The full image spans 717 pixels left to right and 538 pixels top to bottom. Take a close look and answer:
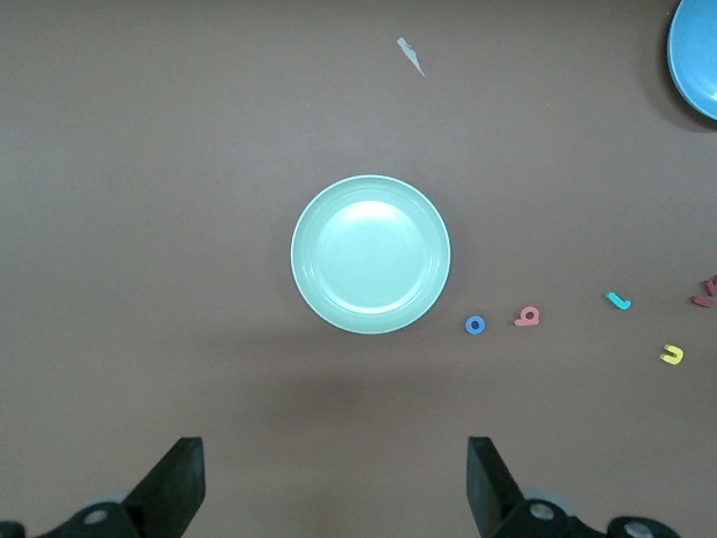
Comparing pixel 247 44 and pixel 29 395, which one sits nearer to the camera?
pixel 247 44

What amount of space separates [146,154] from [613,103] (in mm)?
595

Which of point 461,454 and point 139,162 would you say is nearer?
point 139,162

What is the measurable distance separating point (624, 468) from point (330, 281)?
1.590ft

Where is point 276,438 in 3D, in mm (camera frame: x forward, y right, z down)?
(599, -111, 228)

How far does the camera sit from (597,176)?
22.54 inches

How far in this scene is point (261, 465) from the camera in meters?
0.60

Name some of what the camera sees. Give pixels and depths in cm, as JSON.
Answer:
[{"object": "green plate", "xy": [372, 253], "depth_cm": 57.4}, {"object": "blue plate", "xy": [701, 53], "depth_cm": 55.2}]

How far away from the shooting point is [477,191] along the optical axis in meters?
0.57

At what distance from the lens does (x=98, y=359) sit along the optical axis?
587 mm

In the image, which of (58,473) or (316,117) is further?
(58,473)

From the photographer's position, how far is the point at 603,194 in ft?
1.89

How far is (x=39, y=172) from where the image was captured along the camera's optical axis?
565 mm

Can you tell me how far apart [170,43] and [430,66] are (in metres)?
0.32

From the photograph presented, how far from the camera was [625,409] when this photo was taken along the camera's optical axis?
0.60 metres

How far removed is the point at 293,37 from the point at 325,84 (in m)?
0.07

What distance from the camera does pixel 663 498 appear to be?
24.13 inches

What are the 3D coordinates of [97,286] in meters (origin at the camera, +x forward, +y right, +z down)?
(0.579, -0.337, 0.023)
